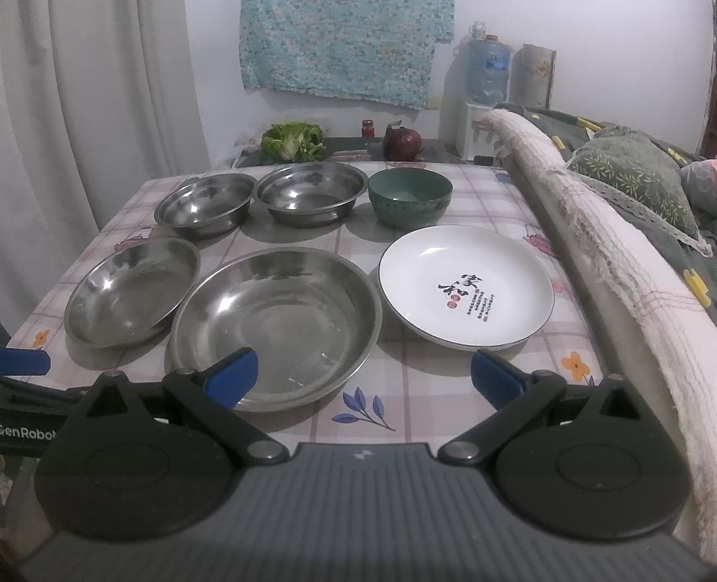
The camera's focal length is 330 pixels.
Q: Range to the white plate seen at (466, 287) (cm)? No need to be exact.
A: Around 35 cm.
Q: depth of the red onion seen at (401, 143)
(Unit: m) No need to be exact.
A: The red onion seen at (401, 143) sits about 0.73 m away.
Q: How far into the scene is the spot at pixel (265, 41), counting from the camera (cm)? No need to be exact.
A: The spot at pixel (265, 41) sits about 171 cm away.
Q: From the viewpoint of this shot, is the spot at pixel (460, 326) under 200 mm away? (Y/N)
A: N
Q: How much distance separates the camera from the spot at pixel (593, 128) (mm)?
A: Looks like 750 mm.
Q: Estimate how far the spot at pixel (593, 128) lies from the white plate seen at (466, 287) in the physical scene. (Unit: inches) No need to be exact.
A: Close to 32 in.
